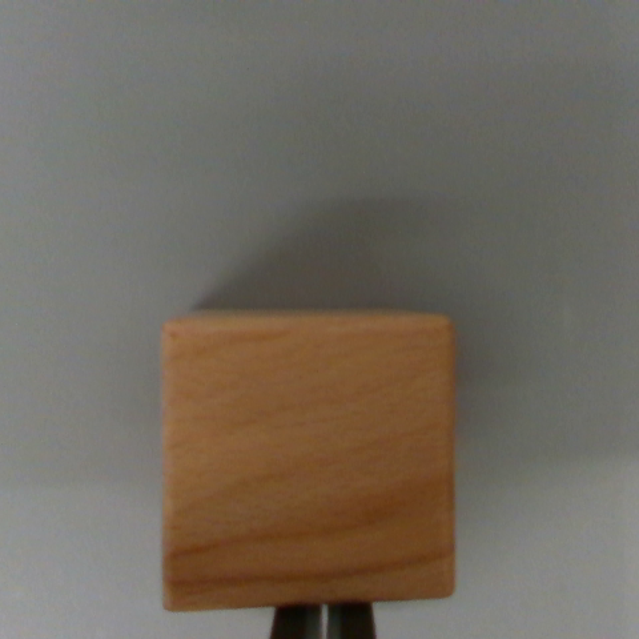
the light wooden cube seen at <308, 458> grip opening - 1.6 in
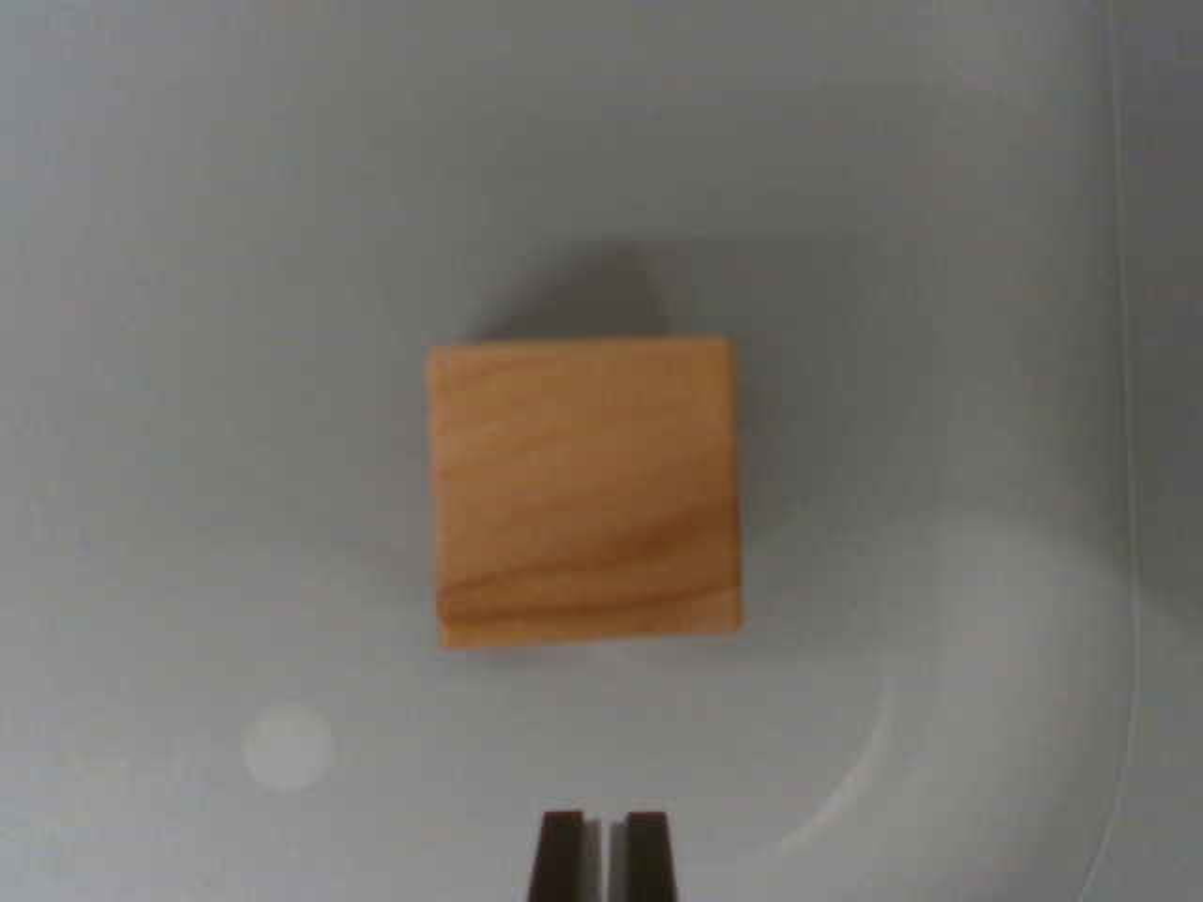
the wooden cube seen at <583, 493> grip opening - 1.7 in
